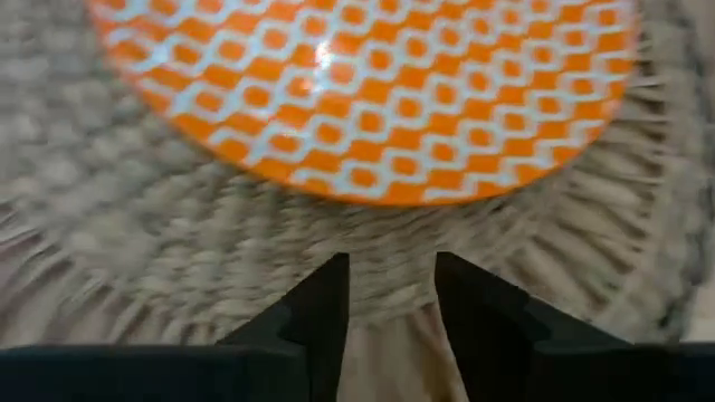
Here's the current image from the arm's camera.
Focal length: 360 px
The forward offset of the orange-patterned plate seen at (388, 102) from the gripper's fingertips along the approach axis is 4.6 centimeters.
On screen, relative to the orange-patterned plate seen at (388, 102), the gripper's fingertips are lower.
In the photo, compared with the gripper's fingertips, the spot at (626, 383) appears lower.
